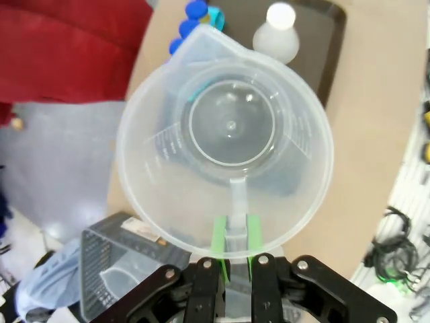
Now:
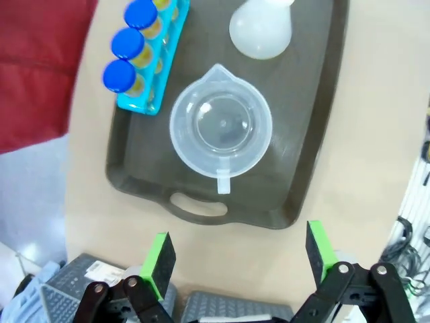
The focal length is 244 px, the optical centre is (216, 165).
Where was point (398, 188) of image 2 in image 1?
[389, 177]
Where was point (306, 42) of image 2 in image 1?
[312, 52]
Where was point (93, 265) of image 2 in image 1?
[128, 220]
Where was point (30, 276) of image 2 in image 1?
[51, 252]
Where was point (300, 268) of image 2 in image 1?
[301, 238]
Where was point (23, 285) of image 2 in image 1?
[44, 260]
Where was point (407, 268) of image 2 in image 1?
[405, 263]
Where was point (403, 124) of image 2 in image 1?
[395, 122]
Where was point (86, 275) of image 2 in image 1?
[122, 226]
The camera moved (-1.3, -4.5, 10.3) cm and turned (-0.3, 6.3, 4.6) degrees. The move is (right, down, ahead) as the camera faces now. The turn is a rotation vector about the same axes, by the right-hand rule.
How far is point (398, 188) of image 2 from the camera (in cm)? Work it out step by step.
In image 1: (389, 177)
Lens distortion: too large to triangulate
Estimated depth ≈ 34.6 cm
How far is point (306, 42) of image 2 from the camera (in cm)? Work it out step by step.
In image 1: (312, 52)
Lens distortion: too large to triangulate
Estimated depth ≈ 30.2 cm
